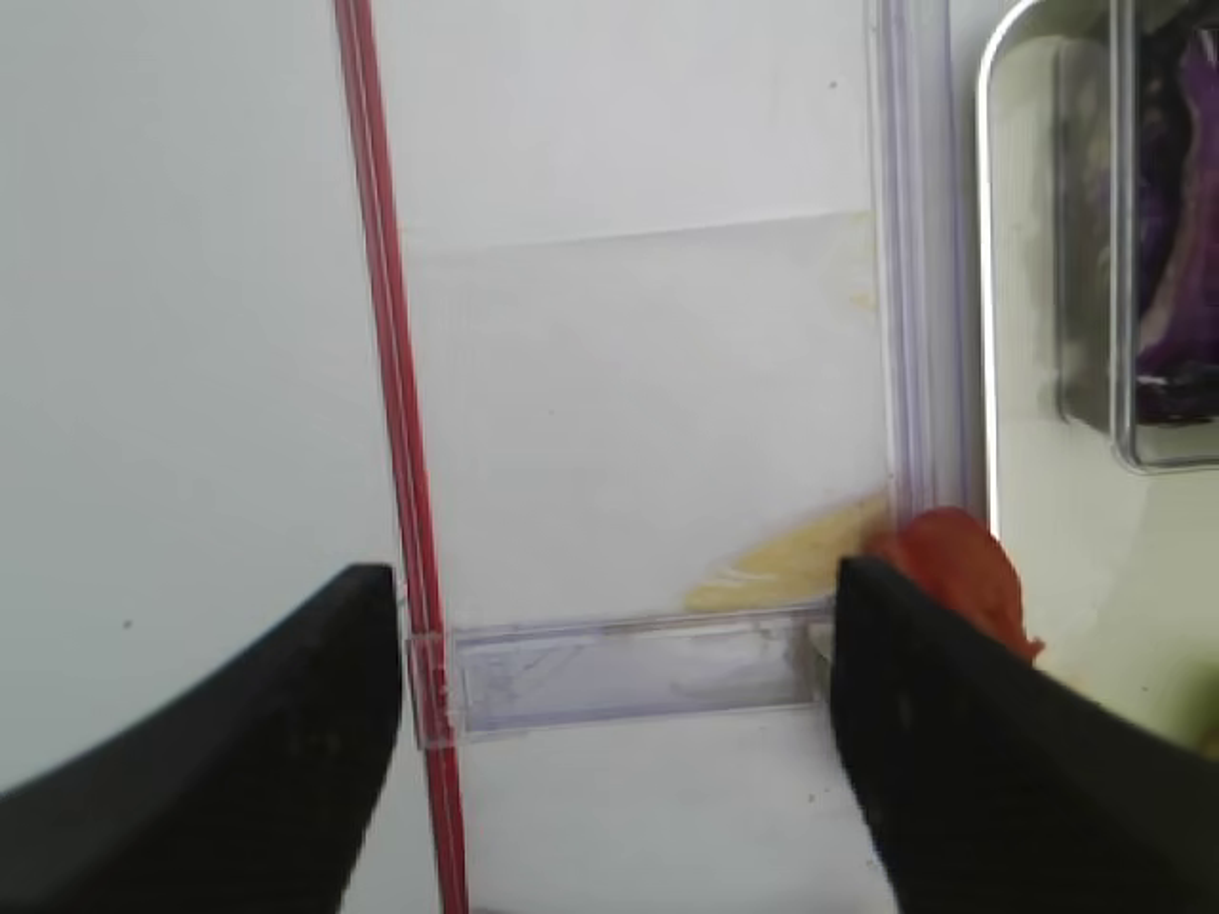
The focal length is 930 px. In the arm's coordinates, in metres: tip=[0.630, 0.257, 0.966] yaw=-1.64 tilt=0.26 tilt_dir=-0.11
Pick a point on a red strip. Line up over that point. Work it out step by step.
Red strip: at (446, 808)
Where the gripper would land: (602, 433)
Gap right in the image ~ -0.055 m
Gap up in the image ~ -0.132 m
Image right, in the arm's axes = (cos(yaw), sin(yaw)) = (cos(-1.64), sin(-1.64)) = (-0.069, -0.998)
Image up, in the arm's axes = (-sin(yaw), cos(yaw)) = (0.998, -0.069)
Move = gap right * image right + gap up * image up = -0.055 * (-0.069, -0.998) + (-0.132) * (0.998, -0.069) = (-0.128, 0.064) m
Target = tip + move = (0.630, 0.257) + (-0.128, 0.064) = (0.502, 0.321) m
Distance to move = sqrt((-0.128)**2 + 0.064**2) = 0.143 m
Lined up before the move (within 0.02 m)? 0.143 >= 0.02, so no
